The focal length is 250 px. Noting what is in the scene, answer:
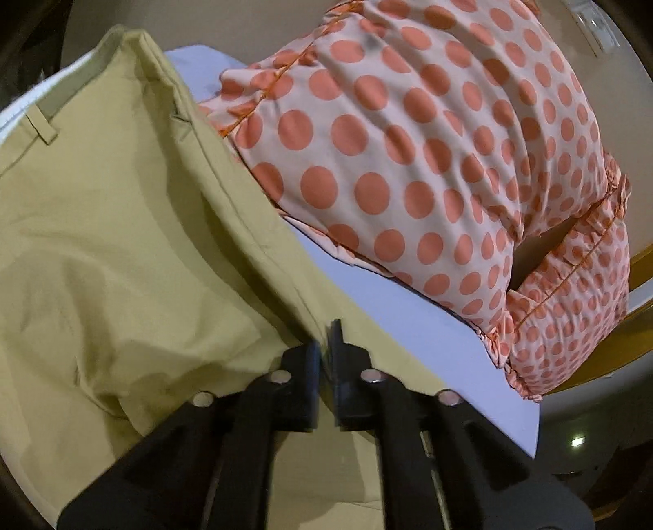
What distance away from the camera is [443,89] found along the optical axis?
15.2cm

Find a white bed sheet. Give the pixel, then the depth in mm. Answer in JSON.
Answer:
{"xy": [429, 338], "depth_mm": 229}

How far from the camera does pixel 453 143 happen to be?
0.550 ft

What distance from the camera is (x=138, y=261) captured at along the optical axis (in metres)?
0.105

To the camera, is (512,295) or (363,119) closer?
(363,119)

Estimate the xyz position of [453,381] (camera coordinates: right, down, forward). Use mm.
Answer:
(141, 126, 230)

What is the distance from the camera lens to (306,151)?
16.1cm

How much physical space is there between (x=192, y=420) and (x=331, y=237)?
161mm

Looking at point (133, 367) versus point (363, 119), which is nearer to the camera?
point (133, 367)

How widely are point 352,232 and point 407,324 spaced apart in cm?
10.0

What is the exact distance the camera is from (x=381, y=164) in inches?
6.60

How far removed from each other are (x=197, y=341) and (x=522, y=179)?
333 mm

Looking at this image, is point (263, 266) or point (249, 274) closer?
point (263, 266)

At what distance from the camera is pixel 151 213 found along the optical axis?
0.379 ft

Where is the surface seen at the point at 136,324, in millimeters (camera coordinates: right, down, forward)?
(-92, 28, 96)

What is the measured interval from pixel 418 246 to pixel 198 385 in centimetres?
18.7

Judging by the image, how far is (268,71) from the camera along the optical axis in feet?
0.555

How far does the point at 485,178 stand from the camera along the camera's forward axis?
186 millimetres
